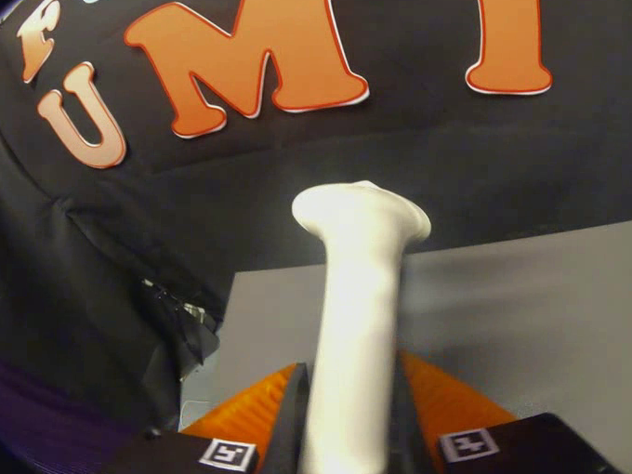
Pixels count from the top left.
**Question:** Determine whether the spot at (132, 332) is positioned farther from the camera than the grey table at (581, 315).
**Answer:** yes

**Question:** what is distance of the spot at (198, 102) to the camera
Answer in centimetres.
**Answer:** roughly 46.2cm

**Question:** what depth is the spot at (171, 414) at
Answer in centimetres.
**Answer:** roughly 98.0cm

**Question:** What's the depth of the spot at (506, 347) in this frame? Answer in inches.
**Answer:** roughly 6.2in

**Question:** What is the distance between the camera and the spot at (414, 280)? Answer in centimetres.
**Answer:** roughly 21.7cm

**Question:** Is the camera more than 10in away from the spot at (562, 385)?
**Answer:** no

